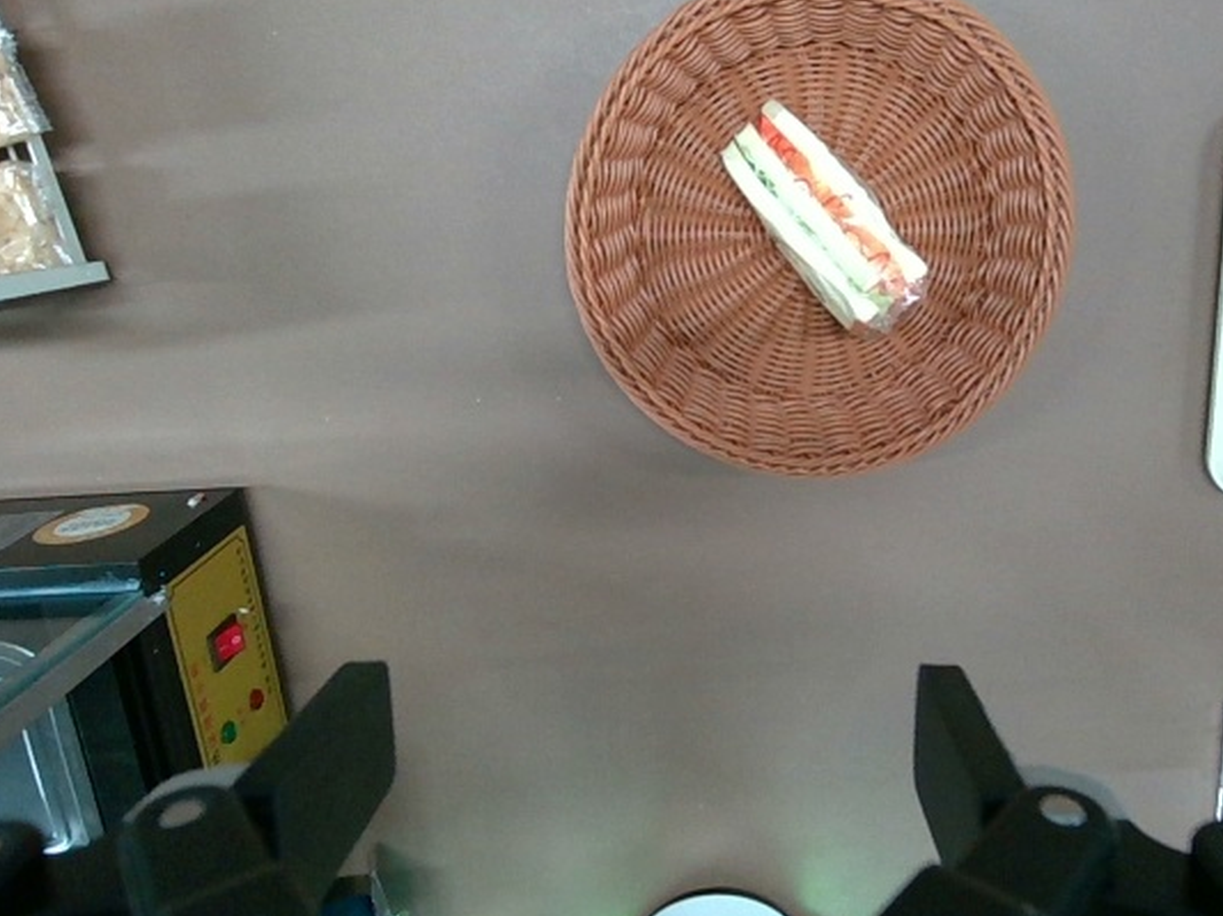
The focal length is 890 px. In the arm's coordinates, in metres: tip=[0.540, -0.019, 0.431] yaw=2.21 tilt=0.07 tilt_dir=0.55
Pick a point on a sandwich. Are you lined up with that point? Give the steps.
Sandwich: pixel (827, 214)
Where the gripper would land: (707, 321)
Gap right in the picture ~ 0.068 m
Gap up in the picture ~ 0.069 m
Picture right, in the arm's axes = (cos(yaw), sin(yaw)) = (cos(2.21), sin(2.21)) = (-0.597, 0.803)
Picture up, in the arm's axes = (-sin(yaw), cos(yaw)) = (-0.803, -0.597)
Move = gap right * picture right + gap up * picture up = 0.068 * (-0.597, 0.803) + 0.069 * (-0.803, -0.597) = (-0.096, 0.013) m
Target = tip + move = (0.540, -0.019) + (-0.096, 0.013) = (0.444, -0.006) m
Length of the move = sqrt((-0.096)**2 + 0.013**2) = 0.097 m
Lined up (within 0.02 m)? 0.097 >= 0.02, so no
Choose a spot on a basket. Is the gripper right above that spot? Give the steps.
Basket: pixel (673, 324)
Where the gripper would land: (707, 321)
Gap right in the picture ~ -0.021 m
Gap up in the picture ~ -0.002 m
Picture right, in the arm's axes = (cos(yaw), sin(yaw)) = (cos(2.21), sin(2.21)) = (-0.597, 0.803)
Picture up, in the arm's axes = (-sin(yaw), cos(yaw)) = (-0.803, -0.597)
Move = gap right * picture right + gap up * picture up = -0.021 * (-0.597, 0.803) + (-0.002) * (-0.803, -0.597) = (0.014, -0.016) m
Target = tip + move = (0.540, -0.019) + (0.014, -0.016) = (0.554, -0.035) m
Length of the move = sqrt(0.014**2 + (-0.016)**2) = 0.021 m
Lined up (within 0.02 m)? 0.021 >= 0.02, so no
